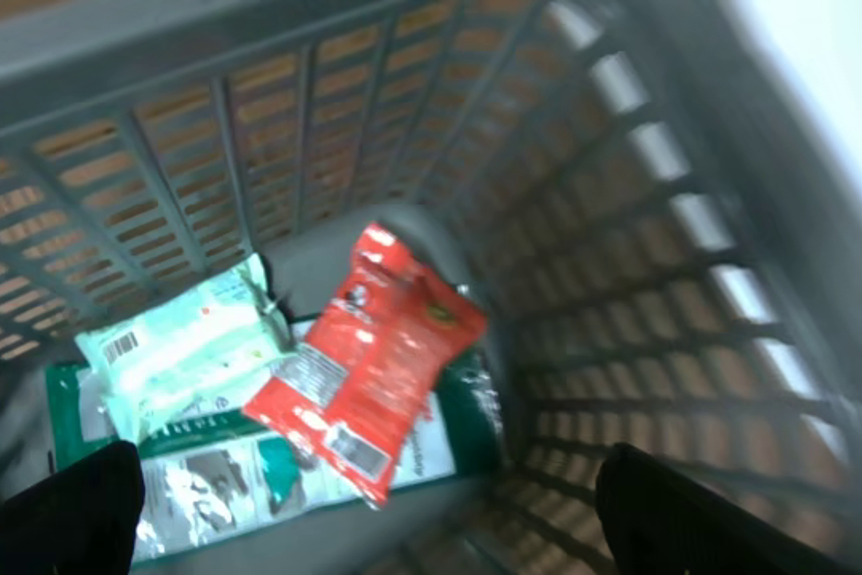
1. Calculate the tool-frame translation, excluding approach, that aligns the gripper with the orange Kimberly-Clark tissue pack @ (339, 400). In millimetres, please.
You'd move 18 mm to the left and 147 mm down.
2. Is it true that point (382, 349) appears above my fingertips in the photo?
Yes.
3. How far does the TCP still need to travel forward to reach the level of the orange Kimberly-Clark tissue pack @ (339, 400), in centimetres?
20.7 cm ahead.
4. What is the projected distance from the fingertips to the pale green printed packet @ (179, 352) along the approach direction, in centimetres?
Around 21.2 cm forward.
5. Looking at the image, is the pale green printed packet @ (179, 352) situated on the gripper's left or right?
Going by the photo, left.
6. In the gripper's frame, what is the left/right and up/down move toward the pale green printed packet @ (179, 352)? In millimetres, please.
The in-plane displacement from the gripper axis to the pale green printed packet @ (179, 352) amounts to 121 mm to the left and 113 mm down.
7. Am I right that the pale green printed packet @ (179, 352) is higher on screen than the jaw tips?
Yes.
